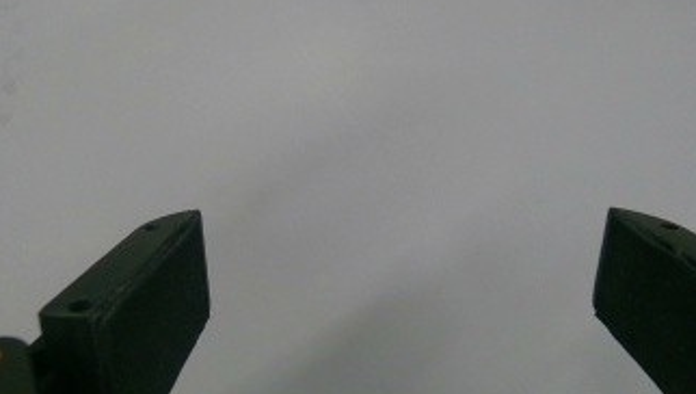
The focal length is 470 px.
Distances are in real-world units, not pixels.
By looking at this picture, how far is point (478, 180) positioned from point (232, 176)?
92 mm

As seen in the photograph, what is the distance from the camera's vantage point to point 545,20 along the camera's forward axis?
0.205m

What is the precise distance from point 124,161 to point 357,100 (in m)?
0.098

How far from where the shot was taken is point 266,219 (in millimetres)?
168

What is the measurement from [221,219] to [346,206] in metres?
0.046

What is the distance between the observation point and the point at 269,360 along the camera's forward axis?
142 millimetres

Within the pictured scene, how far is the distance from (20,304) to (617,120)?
0.224 m

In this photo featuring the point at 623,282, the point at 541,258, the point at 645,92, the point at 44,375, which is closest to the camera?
the point at 44,375

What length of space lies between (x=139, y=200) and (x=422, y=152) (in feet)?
0.359

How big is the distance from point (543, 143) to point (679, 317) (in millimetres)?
105

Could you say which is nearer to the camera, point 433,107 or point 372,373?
point 372,373

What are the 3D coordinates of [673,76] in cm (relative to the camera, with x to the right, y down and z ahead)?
(12.6, -4.6, 18.1)

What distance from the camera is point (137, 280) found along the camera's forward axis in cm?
7.1

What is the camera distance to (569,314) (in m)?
0.138

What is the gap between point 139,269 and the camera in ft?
0.240

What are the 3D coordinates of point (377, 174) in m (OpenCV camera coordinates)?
(0.011, -0.008, 0.173)

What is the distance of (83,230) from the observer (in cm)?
17.6

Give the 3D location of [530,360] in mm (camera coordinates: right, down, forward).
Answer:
(52, 47, 133)

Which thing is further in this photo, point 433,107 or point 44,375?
point 433,107

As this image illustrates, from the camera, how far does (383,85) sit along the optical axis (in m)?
0.196

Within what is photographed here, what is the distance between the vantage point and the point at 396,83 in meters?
0.196

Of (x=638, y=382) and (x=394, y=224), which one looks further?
(x=394, y=224)

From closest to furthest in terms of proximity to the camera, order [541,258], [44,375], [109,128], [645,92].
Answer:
[44,375] < [541,258] < [645,92] < [109,128]
